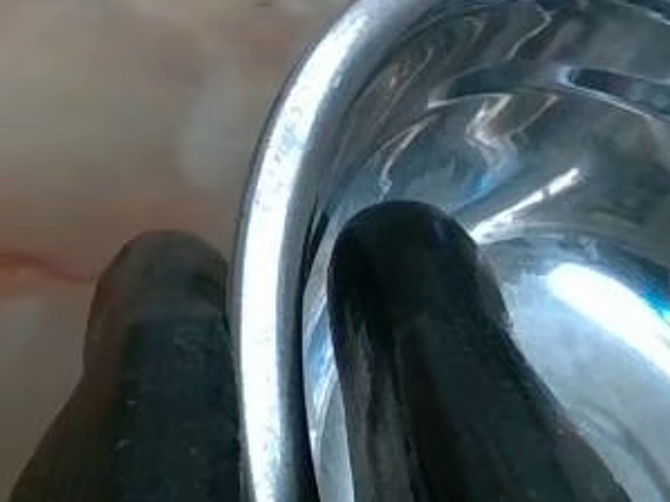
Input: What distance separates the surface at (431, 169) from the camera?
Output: 15.3 centimetres from the camera.
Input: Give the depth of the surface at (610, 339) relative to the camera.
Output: The depth is 16.9 centimetres.
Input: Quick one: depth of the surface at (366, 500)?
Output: That's 8.0 centimetres.
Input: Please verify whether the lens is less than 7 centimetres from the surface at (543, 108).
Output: no
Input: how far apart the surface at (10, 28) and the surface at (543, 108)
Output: Roughly 9.8 centimetres.
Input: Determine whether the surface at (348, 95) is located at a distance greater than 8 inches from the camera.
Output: no
